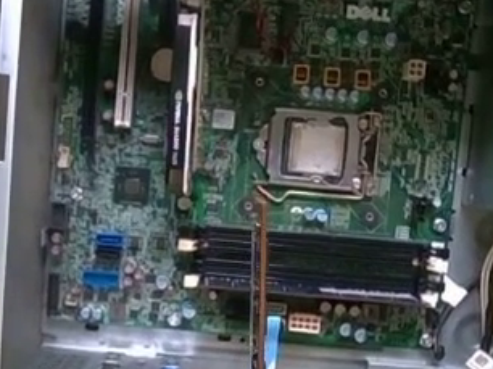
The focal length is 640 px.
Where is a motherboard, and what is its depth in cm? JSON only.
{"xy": [227, 86], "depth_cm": 38.4}
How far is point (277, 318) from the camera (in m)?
0.38
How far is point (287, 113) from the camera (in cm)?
38.1
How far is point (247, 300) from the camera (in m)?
0.39
